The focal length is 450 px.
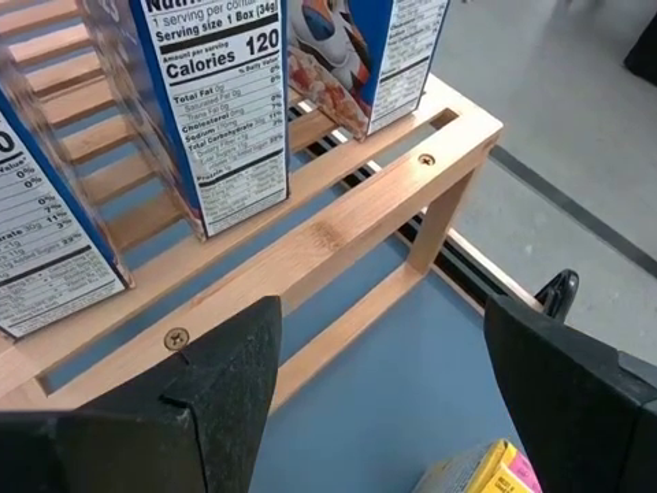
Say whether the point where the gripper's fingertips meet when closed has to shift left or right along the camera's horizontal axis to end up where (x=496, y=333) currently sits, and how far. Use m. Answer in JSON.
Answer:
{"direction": "right", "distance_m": 0.021}

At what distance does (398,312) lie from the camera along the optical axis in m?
0.357

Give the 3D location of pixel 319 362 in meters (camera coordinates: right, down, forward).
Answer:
(-0.006, 0.083, 0.321)

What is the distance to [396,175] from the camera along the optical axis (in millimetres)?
212

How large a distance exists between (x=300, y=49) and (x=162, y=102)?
4.41 inches

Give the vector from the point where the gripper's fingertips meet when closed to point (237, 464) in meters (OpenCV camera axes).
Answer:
(-0.032, 0.021, -0.030)

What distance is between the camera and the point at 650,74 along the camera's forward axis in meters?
1.921

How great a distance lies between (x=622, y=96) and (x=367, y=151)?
2195mm

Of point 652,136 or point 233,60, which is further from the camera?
point 652,136

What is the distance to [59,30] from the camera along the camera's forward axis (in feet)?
0.826

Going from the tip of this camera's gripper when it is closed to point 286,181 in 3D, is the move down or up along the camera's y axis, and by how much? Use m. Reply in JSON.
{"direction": "up", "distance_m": 0.044}

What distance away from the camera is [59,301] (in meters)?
0.151

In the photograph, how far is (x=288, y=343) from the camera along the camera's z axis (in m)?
0.340

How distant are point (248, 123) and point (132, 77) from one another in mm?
36

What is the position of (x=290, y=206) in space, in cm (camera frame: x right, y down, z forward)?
(-1.6, -1.8, 19.6)

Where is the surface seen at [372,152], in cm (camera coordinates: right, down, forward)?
(2.2, -4.6, 21.8)

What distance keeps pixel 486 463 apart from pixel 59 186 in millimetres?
192

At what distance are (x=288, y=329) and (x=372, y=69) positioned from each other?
21.6 centimetres

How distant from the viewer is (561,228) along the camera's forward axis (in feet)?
4.760

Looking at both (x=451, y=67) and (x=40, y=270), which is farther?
(x=451, y=67)

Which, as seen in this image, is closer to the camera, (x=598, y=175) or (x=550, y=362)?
(x=550, y=362)

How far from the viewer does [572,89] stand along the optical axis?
1.887 m

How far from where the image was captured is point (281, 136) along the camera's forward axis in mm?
158

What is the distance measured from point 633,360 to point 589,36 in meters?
2.667

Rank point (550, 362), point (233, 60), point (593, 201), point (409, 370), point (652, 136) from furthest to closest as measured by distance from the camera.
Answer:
point (652, 136) → point (593, 201) → point (409, 370) → point (233, 60) → point (550, 362)

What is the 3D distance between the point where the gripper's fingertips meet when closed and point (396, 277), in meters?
0.257

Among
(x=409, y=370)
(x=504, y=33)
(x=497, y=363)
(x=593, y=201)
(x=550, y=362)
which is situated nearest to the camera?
(x=550, y=362)
